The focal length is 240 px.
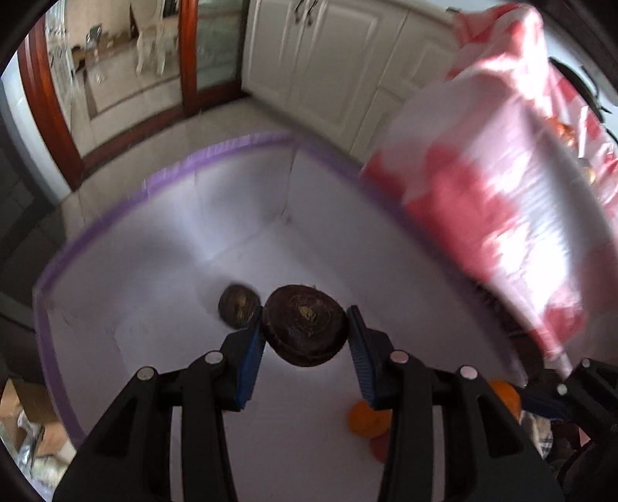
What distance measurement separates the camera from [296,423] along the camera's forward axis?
6.80 inches

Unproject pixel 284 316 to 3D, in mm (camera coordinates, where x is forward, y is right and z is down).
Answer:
(102, -11, 28)

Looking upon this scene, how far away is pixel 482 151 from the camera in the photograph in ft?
0.23

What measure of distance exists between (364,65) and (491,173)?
810mm

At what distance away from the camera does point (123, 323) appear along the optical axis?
17.5 cm

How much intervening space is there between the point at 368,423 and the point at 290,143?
0.25m

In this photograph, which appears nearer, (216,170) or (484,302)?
(484,302)

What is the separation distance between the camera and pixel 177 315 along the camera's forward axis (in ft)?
0.64

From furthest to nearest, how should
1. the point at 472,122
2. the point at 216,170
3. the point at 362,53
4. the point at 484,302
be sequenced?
the point at 362,53 → the point at 216,170 → the point at 484,302 → the point at 472,122

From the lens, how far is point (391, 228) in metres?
0.16

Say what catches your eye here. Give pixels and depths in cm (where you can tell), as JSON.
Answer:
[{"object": "red-and-white checked tablecloth", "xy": [502, 201], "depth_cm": 7.1}, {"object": "wood-framed glass door", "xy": [189, 54]}, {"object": "orange fruit", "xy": [365, 421], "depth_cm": 16.7}, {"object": "dark brown round fruit", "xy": [305, 328], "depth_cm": 10.0}]

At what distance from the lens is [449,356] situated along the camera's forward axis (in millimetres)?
176

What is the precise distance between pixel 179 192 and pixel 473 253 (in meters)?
0.18

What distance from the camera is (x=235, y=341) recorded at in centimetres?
8.8

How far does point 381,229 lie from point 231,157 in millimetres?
124

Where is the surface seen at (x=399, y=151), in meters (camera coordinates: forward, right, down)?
(0.114, 0.050, -0.055)

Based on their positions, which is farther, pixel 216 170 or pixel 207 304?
pixel 207 304

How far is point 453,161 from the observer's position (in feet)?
0.26
